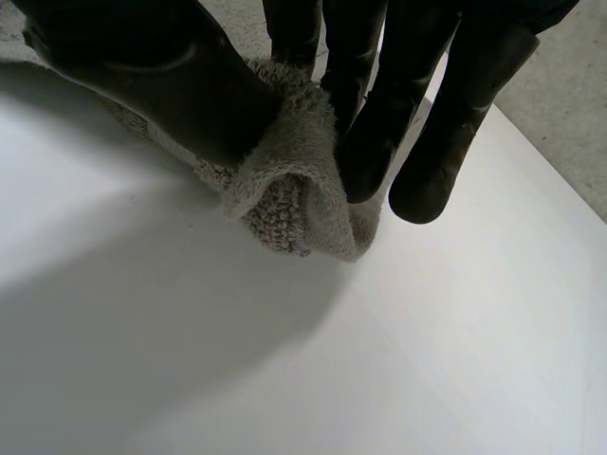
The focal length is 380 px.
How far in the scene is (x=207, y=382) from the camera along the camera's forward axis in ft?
0.43

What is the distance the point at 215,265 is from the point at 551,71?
0.61 meters

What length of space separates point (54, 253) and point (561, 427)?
288 mm

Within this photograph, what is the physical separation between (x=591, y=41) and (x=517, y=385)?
0.52m

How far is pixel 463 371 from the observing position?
8.07 inches

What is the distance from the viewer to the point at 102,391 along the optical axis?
4.57 inches

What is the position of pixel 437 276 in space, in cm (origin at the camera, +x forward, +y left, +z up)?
(23.7, -8.7, -3.3)

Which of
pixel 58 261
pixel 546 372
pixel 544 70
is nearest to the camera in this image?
pixel 58 261

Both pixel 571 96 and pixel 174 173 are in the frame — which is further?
pixel 571 96

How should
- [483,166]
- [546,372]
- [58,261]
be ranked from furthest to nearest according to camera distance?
[483,166] > [546,372] > [58,261]

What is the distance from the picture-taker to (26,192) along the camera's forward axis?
13.3cm

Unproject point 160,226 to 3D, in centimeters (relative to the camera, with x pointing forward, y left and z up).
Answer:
(15.2, 5.7, -0.1)

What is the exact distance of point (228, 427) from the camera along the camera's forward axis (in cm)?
12.8

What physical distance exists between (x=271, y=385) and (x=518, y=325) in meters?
0.20

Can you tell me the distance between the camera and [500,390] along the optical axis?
213 mm

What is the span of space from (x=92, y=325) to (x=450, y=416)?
16.6cm

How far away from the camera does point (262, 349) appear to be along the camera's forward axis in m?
0.15

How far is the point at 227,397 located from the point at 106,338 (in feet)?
0.15

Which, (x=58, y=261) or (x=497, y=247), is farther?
(x=497, y=247)

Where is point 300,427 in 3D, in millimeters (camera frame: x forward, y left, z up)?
(140, 0, -77)

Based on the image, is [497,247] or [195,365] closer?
[195,365]

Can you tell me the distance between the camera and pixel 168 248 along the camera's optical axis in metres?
0.15

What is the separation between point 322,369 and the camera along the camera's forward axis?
15.9cm
